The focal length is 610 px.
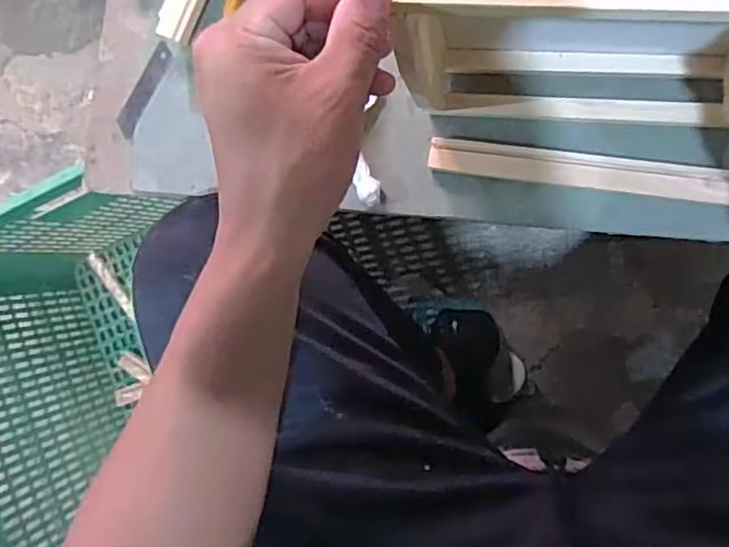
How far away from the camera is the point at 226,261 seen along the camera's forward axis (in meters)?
0.272

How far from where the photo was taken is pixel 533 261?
0.911 meters

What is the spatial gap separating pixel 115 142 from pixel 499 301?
1.942 feet

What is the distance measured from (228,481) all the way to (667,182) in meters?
0.346

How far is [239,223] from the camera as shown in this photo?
26.4 cm

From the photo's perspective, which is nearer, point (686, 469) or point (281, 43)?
point (281, 43)

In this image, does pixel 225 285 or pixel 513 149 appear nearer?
pixel 225 285

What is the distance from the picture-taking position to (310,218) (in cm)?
27.0

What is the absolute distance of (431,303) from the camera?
0.929 meters

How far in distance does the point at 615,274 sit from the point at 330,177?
0.729 m

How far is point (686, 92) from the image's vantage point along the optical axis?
42.5cm

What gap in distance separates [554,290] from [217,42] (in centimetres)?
75.2

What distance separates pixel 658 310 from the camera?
33.67 inches

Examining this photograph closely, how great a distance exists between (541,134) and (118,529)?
36.8 centimetres

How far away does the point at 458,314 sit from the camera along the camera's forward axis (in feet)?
3.030

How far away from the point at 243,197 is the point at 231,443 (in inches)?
5.08

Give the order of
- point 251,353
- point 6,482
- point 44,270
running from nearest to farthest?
point 251,353 < point 6,482 < point 44,270

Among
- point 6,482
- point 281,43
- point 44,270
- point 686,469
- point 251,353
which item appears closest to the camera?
point 281,43

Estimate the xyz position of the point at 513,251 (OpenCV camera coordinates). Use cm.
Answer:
(23.1, -3.5, 92.0)

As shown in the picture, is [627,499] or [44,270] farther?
[44,270]

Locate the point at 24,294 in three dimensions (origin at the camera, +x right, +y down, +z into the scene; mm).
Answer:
(-497, 24, 961)

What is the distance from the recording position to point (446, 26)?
43.8cm

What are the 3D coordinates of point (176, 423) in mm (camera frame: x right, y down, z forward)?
(-85, 68, 303)
